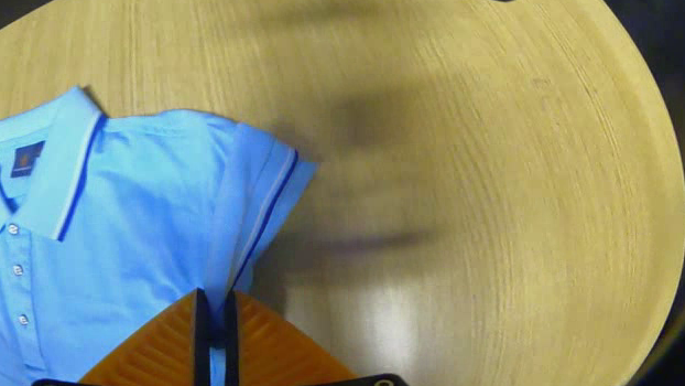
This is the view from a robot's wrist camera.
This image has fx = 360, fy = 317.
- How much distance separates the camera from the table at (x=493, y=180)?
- The distance from the camera to the table at (x=493, y=180) is 20.3 cm.
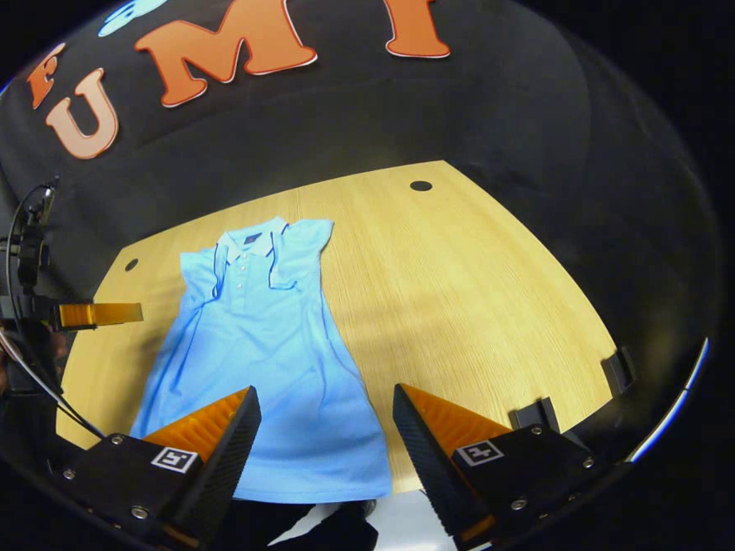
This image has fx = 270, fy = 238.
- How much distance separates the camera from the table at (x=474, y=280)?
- The distance from the camera to the table at (x=474, y=280) is 39.0 cm.
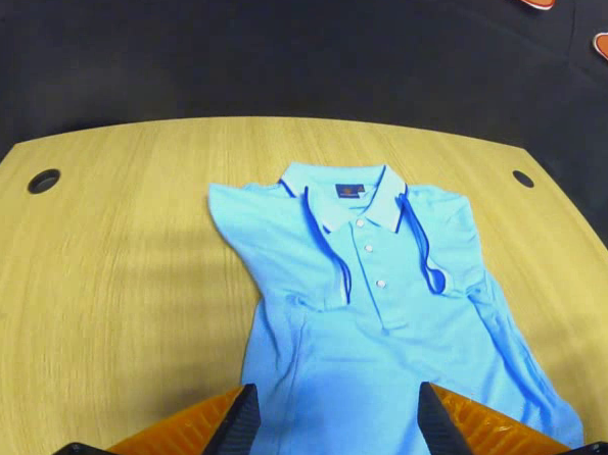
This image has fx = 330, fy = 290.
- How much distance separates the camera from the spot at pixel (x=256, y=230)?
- The distance from the camera to the spot at pixel (x=256, y=230) is 34.4 cm.
